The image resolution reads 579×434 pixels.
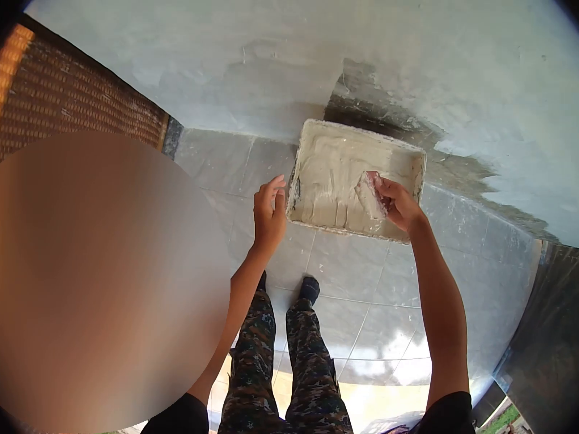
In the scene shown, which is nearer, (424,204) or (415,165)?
(415,165)

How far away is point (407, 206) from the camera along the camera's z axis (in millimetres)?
388

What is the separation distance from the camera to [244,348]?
0.66 m

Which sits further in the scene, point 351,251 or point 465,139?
point 351,251

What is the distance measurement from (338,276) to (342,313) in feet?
0.71

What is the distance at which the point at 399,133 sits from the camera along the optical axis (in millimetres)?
597

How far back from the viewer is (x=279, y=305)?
3.689ft

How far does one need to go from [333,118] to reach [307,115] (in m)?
0.09

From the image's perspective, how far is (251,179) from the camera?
1049 millimetres

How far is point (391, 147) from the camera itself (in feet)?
1.87

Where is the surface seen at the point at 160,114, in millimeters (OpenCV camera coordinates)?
(-673, -539, 922)

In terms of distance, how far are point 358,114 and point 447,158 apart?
36.4cm

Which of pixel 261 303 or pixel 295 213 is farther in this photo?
pixel 261 303

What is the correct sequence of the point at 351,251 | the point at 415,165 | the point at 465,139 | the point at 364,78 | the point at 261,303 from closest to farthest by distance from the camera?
the point at 364,78, the point at 465,139, the point at 415,165, the point at 261,303, the point at 351,251

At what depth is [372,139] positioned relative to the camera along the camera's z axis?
581 mm

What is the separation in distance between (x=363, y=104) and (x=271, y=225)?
15.48 inches

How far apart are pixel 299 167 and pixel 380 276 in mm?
822

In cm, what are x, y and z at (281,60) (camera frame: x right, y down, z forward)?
(-1.9, -33.9, 39.5)

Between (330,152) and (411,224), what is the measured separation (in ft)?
0.94

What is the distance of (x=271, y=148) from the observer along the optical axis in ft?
3.44

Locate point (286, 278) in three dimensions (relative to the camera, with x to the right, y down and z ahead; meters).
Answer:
(-0.014, 0.310, 1.098)

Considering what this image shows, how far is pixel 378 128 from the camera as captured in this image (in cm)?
61.2

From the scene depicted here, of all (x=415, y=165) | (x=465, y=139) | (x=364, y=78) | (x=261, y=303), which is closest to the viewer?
(x=364, y=78)
